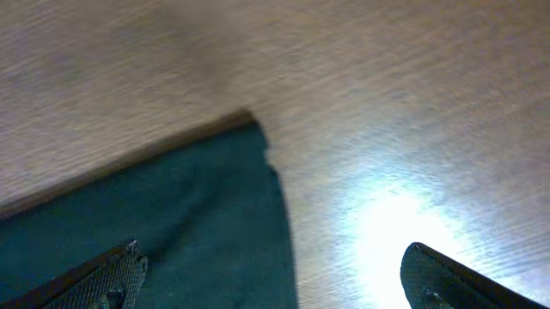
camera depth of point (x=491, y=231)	8.2 inches
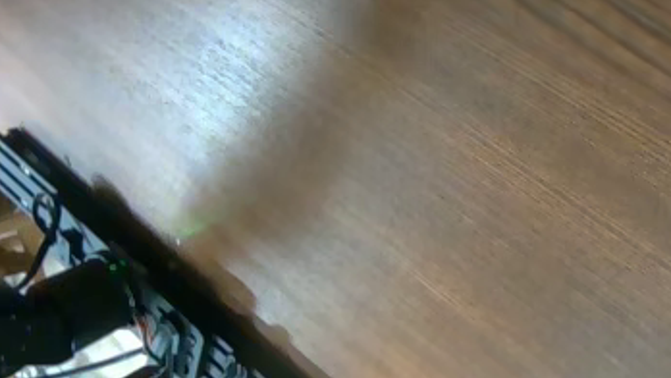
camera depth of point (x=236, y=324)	20.5 inches
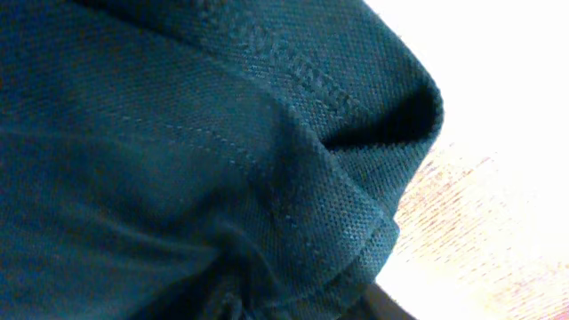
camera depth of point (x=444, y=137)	2.7 inches
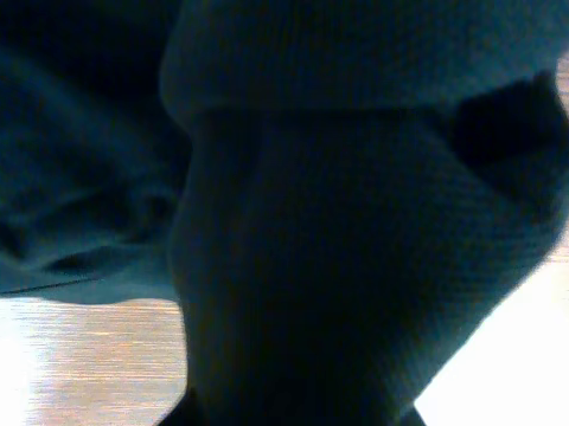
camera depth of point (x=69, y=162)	6.0 inches
